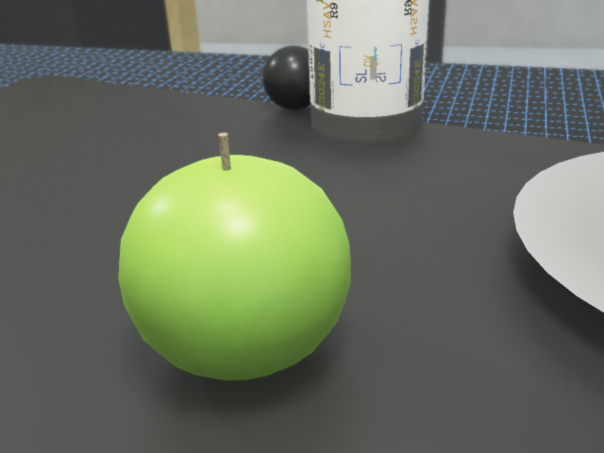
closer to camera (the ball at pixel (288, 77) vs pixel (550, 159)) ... Pixel (550, 159)
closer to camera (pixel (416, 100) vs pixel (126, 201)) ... Pixel (126, 201)
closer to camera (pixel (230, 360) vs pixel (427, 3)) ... Pixel (230, 360)
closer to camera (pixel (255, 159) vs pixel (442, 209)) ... Pixel (255, 159)
